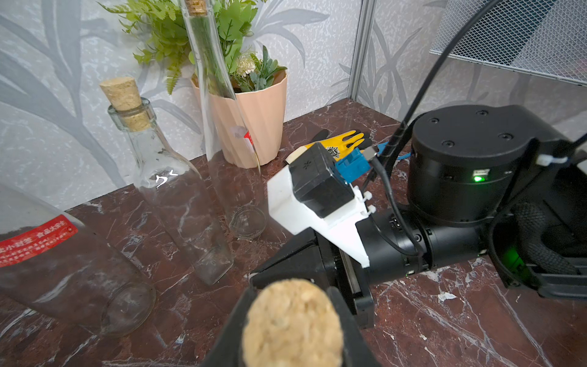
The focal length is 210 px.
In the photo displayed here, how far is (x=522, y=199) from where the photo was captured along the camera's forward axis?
132mm

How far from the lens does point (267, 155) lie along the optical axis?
1.635 feet

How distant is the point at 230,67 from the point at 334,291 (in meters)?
0.442

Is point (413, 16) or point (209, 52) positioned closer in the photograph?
point (209, 52)

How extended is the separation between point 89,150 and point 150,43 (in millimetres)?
238

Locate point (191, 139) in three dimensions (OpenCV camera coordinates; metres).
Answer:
(-0.266, -0.106, 0.542)

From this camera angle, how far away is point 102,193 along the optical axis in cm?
47.0

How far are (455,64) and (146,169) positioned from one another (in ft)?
2.475

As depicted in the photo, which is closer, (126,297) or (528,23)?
(126,297)

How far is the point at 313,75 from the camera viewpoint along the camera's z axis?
69.2 cm

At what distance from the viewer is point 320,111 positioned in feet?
2.364

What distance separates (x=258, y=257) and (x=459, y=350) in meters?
0.300

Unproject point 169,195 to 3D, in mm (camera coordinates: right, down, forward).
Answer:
(-121, 12, 202)

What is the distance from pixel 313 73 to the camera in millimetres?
688

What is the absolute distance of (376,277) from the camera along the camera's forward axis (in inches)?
6.62

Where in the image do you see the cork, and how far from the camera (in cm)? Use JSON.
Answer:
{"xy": [292, 330], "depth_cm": 6.3}

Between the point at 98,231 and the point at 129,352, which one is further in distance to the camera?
the point at 98,231

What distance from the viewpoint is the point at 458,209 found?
0.447 feet
